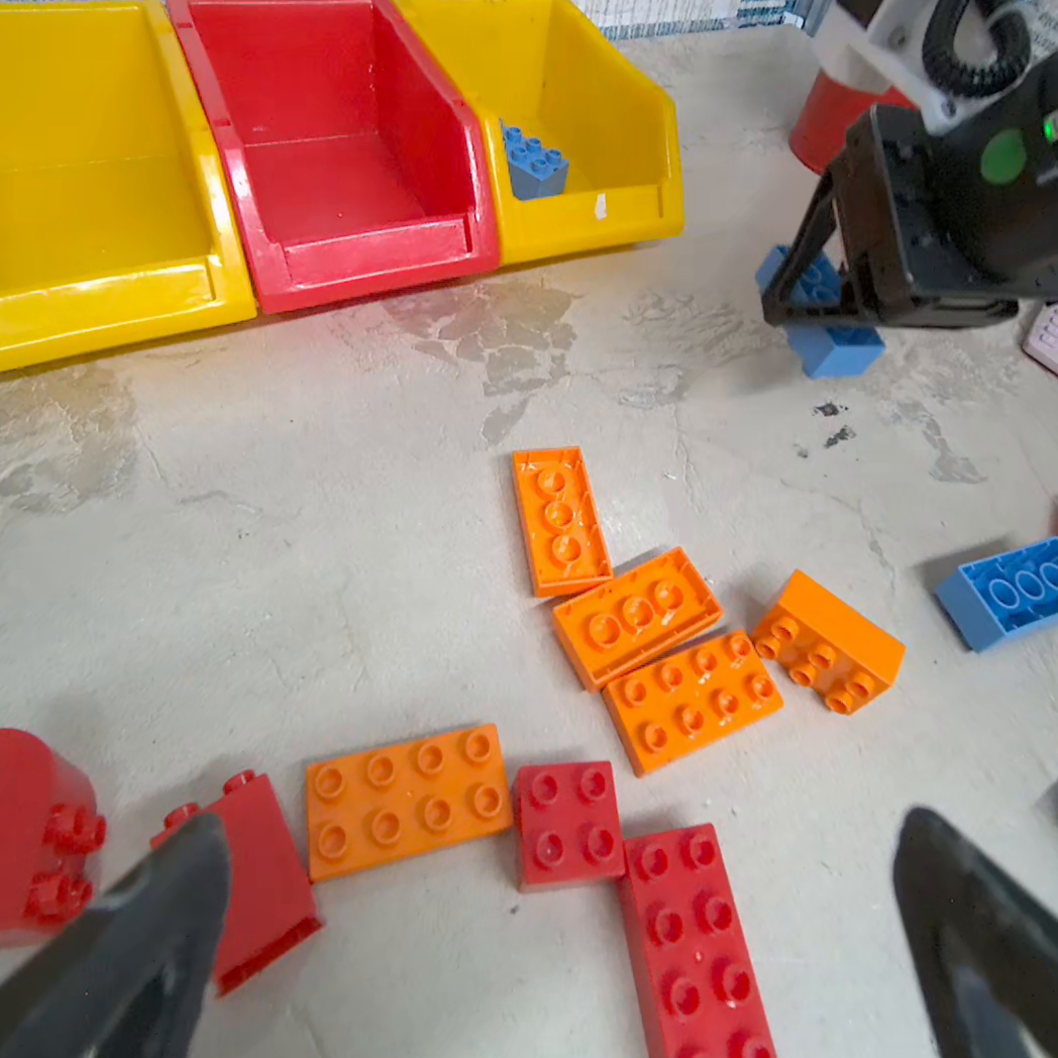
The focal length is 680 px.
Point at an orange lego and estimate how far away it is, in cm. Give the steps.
Pixel: (399, 802)
Edges: (308, 825), (506, 779)
Apparent size = sqrt((506 - 308)**2 + (825 - 779)**2) = 203 px
Physical size ~ 6.3 cm
Distance = focal length * physical size / apparent size = 680 * 6.3 / 203 = 21.1 cm
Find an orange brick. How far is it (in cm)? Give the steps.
Pixel: (567, 553)
Edges: (523, 526), (596, 513)
Apparent size = sqrt((596 - 523)**2 + (526 - 513)**2) = 74 px
Physical size ~ 3.3 cm
Distance = focal length * physical size / apparent size = 680 * 3.3 / 74 = 30.3 cm
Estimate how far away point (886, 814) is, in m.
0.254
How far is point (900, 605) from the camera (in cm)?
31.1
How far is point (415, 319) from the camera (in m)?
0.361
